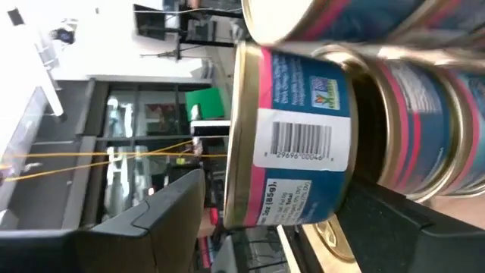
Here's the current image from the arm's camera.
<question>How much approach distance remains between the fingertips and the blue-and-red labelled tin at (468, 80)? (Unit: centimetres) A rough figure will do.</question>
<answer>roughly 2 centimetres</answer>
